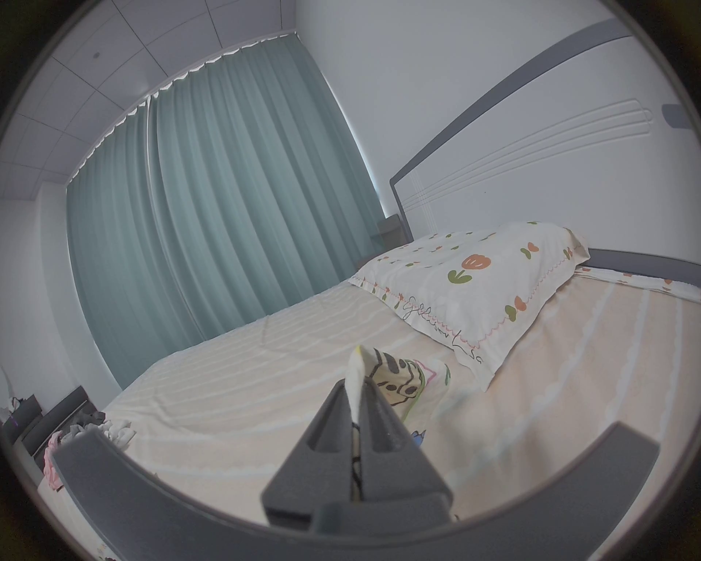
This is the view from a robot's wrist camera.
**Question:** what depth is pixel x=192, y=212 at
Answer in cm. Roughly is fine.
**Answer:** About 107 cm from the camera.

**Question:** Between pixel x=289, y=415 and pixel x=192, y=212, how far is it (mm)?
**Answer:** Close to 1508 mm.

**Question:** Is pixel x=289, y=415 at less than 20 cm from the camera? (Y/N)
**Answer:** N

